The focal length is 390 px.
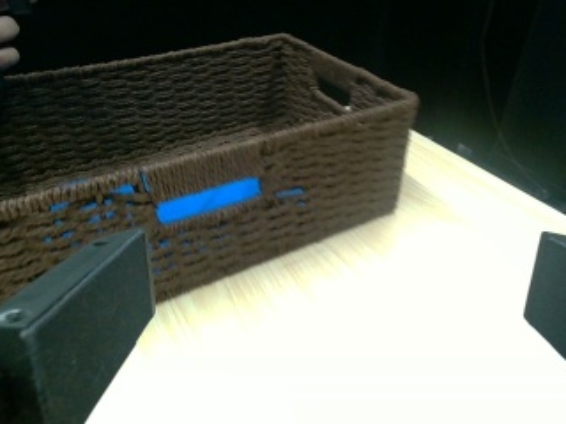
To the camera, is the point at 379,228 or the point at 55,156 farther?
the point at 55,156

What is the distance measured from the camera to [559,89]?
1.296 m

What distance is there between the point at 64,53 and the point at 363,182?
0.889m

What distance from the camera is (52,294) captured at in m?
0.064

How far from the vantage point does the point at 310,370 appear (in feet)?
0.867

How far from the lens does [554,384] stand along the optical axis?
245 millimetres

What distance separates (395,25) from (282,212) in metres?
1.259

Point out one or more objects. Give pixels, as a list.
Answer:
- cloth (211, 198)

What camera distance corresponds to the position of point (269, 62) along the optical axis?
0.517 meters

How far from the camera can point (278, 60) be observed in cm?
52.1

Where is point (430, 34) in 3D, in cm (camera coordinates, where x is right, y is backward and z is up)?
(55.6, -141.2, 66.8)

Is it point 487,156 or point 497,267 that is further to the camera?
point 487,156

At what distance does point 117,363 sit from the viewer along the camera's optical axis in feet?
0.259

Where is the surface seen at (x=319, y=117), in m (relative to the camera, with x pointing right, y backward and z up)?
(0.047, -0.488, 0.121)

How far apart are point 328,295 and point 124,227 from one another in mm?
163

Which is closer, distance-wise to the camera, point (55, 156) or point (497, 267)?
point (497, 267)

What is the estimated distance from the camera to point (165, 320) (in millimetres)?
304

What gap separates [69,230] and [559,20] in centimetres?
151.5
